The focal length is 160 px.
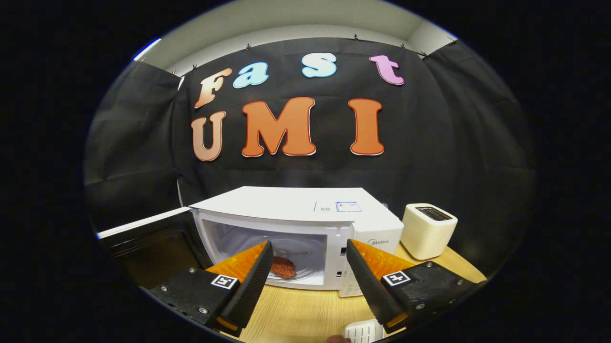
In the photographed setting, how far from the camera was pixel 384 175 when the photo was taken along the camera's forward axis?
65.9cm

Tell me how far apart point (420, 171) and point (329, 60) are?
0.824 meters

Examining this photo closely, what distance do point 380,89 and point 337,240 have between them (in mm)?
813

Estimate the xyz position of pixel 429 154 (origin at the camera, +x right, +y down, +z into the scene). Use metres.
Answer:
(0.641, -0.120, 0.610)

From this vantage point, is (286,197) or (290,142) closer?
(286,197)

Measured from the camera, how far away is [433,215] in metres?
0.345

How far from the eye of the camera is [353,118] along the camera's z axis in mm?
655

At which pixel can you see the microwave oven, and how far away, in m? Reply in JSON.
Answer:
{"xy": [296, 228], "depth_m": 0.238}

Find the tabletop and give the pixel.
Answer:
[296,314]

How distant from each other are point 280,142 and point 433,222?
27.18 inches

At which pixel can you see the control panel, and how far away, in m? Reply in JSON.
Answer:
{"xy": [380, 232], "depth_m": 0.190}

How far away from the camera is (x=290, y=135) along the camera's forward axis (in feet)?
2.242

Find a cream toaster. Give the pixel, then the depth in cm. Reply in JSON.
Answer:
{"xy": [428, 230], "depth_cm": 30.2}

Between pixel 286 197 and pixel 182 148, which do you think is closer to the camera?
pixel 286 197

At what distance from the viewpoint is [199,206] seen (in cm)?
28.2

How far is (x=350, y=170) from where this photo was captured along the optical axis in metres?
0.678

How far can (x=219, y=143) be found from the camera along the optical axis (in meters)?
0.753

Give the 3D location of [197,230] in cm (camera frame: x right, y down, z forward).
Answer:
(-25.4, 14.8, 27.0)

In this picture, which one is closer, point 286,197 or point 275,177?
point 286,197

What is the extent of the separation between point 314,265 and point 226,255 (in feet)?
0.802

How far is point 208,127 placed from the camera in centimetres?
75.5

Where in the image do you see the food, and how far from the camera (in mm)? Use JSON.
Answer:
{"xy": [283, 267], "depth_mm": 311}
